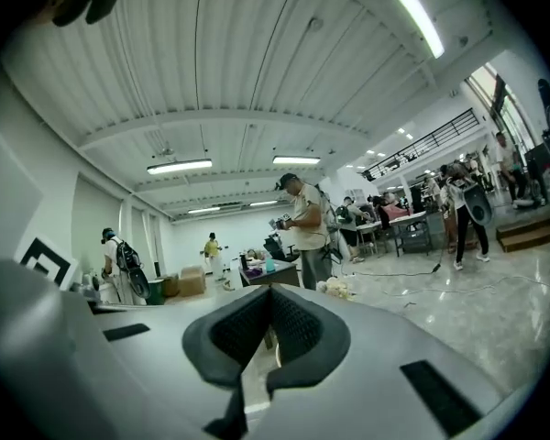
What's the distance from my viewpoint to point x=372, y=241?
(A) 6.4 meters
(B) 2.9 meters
(B) 2.9 meters
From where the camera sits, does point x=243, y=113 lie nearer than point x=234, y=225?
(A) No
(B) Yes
(B) Yes
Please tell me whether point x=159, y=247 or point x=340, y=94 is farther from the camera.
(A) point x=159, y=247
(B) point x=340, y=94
(A) point x=159, y=247
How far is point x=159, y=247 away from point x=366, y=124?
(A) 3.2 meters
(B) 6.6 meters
(B) 6.6 meters
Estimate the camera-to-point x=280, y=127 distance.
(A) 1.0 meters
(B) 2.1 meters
(B) 2.1 meters
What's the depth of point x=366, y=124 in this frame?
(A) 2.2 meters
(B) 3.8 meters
(A) 2.2 meters
